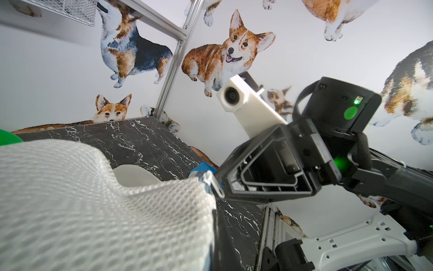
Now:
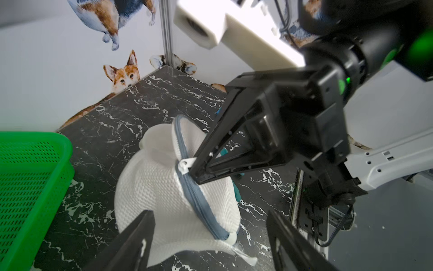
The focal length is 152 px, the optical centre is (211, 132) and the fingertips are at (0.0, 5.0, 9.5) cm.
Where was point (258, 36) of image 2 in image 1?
[269, 109]
